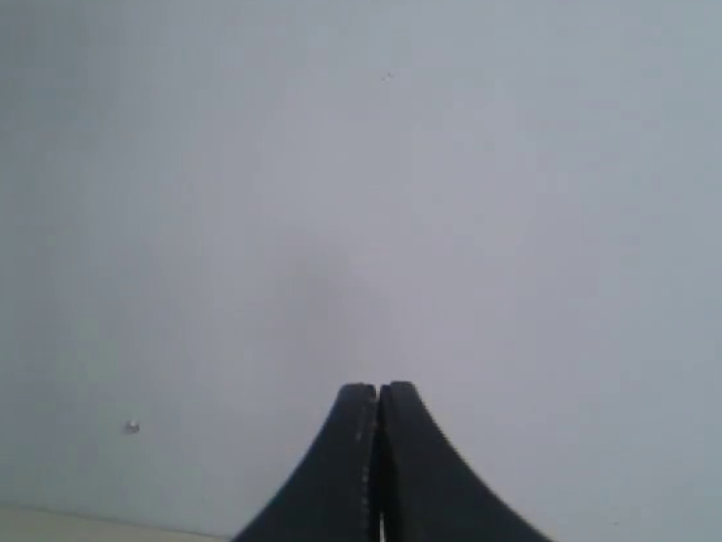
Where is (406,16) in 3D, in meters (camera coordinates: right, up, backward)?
(0.042, 0.236, -0.591)

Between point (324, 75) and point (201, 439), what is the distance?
1.419 ft

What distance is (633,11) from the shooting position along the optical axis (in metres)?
0.547

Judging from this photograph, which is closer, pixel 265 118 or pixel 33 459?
pixel 265 118

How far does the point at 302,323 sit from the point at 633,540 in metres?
0.399

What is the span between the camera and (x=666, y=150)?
56.7cm

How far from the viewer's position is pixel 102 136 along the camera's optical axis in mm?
692

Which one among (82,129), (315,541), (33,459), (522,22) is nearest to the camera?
(315,541)

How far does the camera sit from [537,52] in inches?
22.53

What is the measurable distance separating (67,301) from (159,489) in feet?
0.813

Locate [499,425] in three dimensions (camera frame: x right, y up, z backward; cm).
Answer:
(14.1, -15.7, -66.3)

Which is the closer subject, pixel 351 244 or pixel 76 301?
pixel 351 244

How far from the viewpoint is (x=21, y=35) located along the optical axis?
68.6cm

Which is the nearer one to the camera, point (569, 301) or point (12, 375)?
point (569, 301)

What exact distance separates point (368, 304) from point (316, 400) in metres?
0.126

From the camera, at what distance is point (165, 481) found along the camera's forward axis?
0.779 metres

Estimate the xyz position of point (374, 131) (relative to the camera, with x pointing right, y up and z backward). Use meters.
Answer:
(0.013, 0.136, -0.622)

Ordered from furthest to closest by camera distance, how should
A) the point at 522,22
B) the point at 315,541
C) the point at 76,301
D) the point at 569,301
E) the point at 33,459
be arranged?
the point at 33,459 > the point at 76,301 > the point at 569,301 > the point at 522,22 > the point at 315,541

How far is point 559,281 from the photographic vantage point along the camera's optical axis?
0.615m

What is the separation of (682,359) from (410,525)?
0.608 m

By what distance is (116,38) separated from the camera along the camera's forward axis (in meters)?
0.661

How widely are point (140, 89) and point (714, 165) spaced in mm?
557

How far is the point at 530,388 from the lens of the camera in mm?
646
